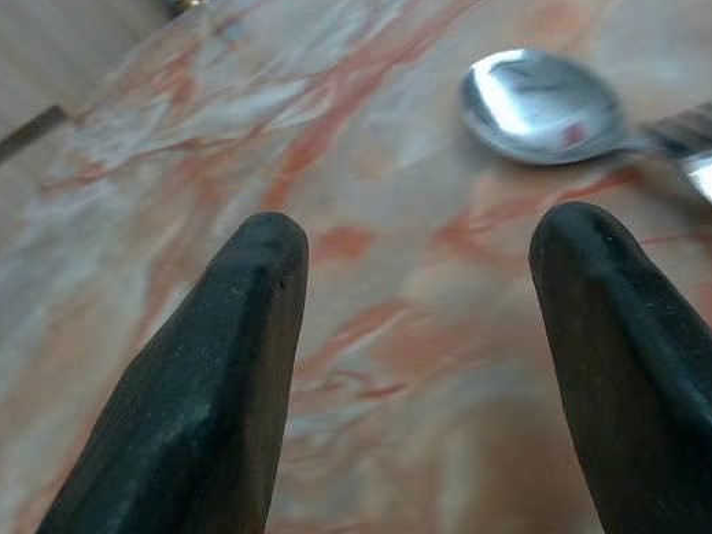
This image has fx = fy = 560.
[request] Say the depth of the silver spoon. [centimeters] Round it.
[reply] Roughly 17 centimeters.
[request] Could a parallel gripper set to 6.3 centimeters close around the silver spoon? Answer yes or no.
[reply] Yes.
